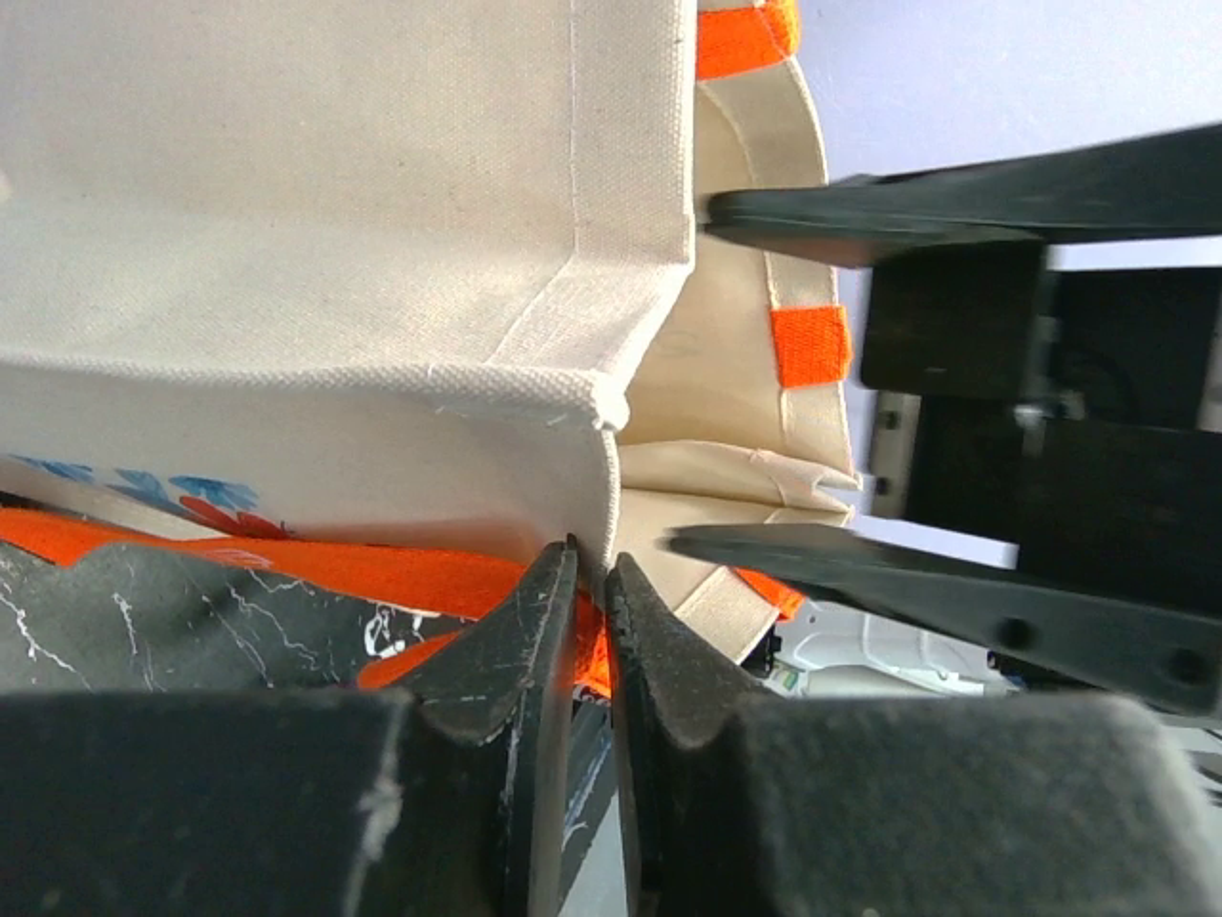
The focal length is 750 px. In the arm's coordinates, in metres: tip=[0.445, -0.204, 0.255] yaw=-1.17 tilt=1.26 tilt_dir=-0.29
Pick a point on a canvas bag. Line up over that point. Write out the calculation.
Canvas bag: at (350, 438)
Going straight down, the gripper lands at: (422, 542)
Error right in the image ≈ -0.031 m
Error up in the image ≈ 0.024 m
Image right, in the arm's axes = (cos(yaw), sin(yaw)) = (cos(-1.17), sin(-1.17)) = (0.390, -0.921)
Image up, in the arm's axes = (-sin(yaw), cos(yaw)) = (0.921, 0.390)
Move = error right × image right + error up × image up = -0.031 × (0.390, -0.921) + 0.024 × (0.921, 0.390) = (0.010, 0.038) m
Target = tip + move = (0.445, -0.204) + (0.010, 0.038) = (0.455, -0.166) m
Distance to move = √(0.010² + 0.038²) = 0.039 m
Lined up already (within 0.02 m)? 0.039 ≥ 0.02, so no
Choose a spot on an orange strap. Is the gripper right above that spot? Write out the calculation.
Orange strap: at (812, 342)
Going straight down, the gripper lands at: (422, 542)
Error right in the image ≈ 0.205 m
Error up in the image ≈ 0.063 m
Image right, in the arm's axes = (cos(yaw), sin(yaw)) = (cos(-1.17), sin(-1.17)) = (0.390, -0.921)
Image up, in the arm's axes = (-sin(yaw), cos(yaw)) = (0.921, 0.390)
Move = error right × image right + error up × image up = 0.205 × (0.390, -0.921) + 0.063 × (0.921, 0.390) = (0.138, -0.164) m
Target = tip + move = (0.445, -0.204) + (0.138, -0.164) = (0.583, -0.368) m
Distance to move = √(0.138² + (-0.164)²) = 0.214 m
Lined up (within 0.02 m)? 0.214 ≥ 0.02, so no
